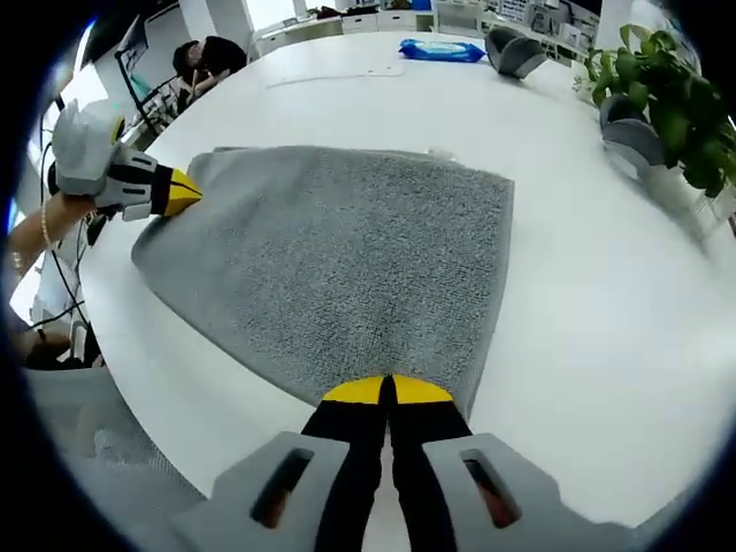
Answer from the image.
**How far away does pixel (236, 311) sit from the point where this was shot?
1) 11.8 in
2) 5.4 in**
2)

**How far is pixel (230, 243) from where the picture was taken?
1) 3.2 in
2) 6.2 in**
2)

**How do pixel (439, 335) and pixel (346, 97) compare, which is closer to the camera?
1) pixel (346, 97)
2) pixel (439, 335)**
2)

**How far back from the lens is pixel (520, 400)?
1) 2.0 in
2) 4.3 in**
2)

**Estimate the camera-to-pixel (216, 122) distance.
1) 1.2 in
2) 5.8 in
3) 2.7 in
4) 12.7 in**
4)

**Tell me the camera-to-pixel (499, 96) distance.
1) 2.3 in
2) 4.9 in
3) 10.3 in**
3)

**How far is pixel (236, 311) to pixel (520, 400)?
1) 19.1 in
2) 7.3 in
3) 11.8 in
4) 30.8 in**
2)

